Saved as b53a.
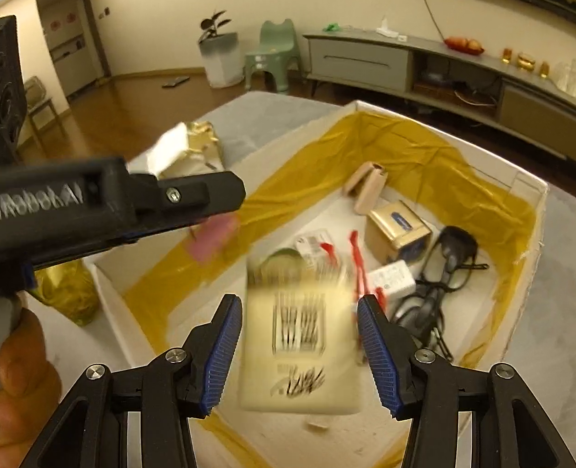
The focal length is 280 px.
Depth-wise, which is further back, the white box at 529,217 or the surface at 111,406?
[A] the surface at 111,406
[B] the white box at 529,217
[B]
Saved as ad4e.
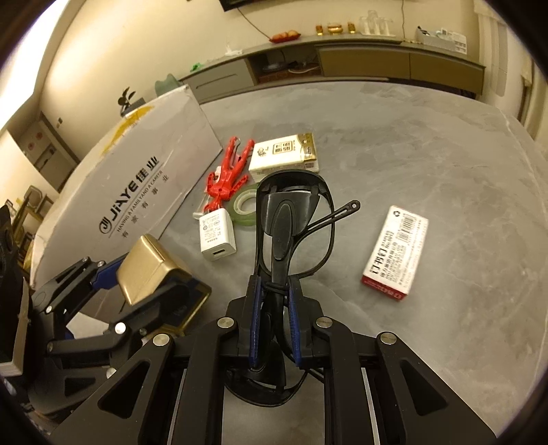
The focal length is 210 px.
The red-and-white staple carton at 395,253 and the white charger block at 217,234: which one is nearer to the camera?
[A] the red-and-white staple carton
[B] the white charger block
[A]
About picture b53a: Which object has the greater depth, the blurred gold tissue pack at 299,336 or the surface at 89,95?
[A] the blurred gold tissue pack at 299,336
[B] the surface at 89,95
[B]
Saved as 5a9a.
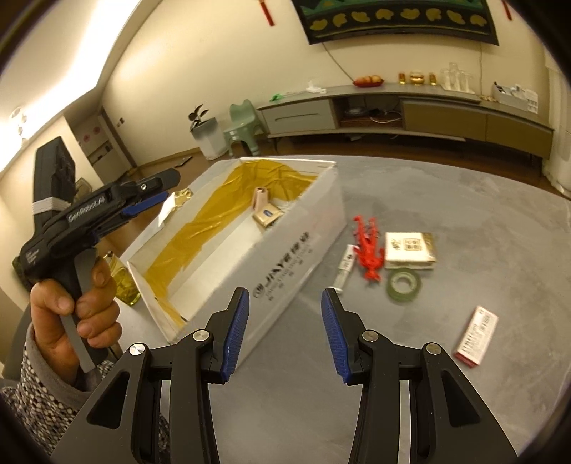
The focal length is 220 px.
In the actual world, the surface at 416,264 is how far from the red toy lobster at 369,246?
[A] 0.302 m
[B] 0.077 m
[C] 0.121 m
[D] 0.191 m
[B]
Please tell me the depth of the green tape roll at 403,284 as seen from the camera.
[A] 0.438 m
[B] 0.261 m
[B]
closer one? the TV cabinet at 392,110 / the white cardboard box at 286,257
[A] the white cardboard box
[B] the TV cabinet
[A]
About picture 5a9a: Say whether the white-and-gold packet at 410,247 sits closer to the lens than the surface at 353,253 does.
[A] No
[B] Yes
[B]
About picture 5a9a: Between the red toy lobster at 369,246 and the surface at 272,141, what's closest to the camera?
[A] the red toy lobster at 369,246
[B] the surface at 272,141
[A]
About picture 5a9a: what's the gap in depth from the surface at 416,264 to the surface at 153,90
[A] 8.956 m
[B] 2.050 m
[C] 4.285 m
[B]
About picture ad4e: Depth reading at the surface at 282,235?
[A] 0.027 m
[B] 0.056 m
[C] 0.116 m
[C]
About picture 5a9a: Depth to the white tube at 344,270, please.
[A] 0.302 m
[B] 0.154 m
[A]
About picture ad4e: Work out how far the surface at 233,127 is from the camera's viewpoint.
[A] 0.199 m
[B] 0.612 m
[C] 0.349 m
[C]
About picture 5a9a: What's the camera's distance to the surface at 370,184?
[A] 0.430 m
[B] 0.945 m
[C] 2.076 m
[A]
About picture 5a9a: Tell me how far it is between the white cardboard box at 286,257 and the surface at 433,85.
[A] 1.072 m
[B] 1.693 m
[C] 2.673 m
[B]
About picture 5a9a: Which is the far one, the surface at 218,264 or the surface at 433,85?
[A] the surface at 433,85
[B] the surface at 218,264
[A]
